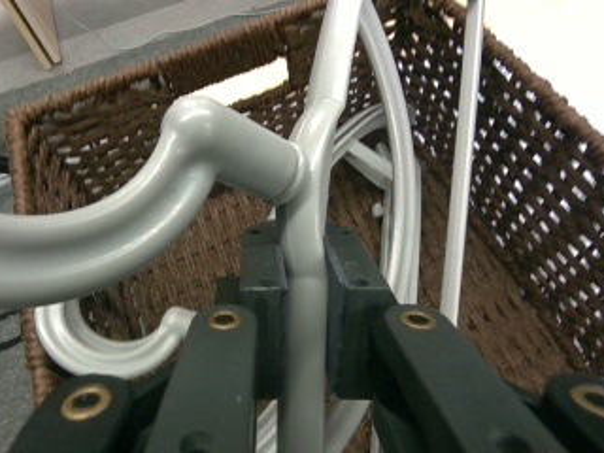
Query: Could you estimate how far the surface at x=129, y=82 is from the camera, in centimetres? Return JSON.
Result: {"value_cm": 23.2}
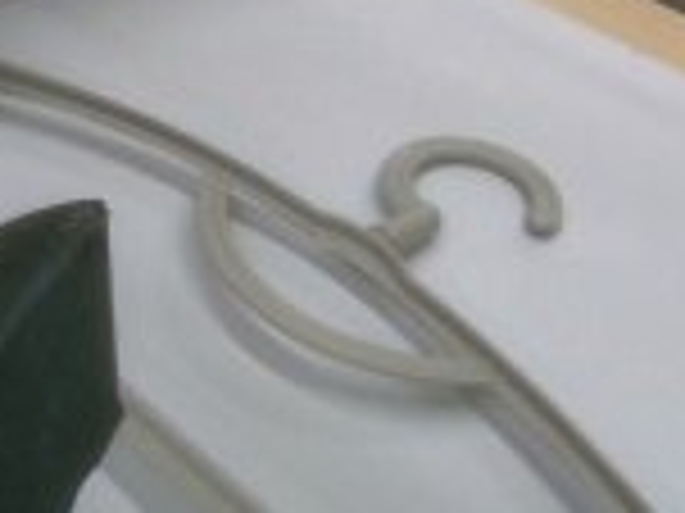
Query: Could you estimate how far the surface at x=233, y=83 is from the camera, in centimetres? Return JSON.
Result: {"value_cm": 38.6}
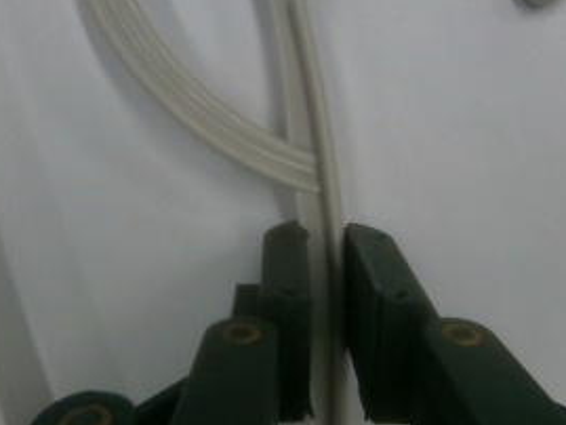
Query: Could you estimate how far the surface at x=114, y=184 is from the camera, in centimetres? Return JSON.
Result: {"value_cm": 10.6}
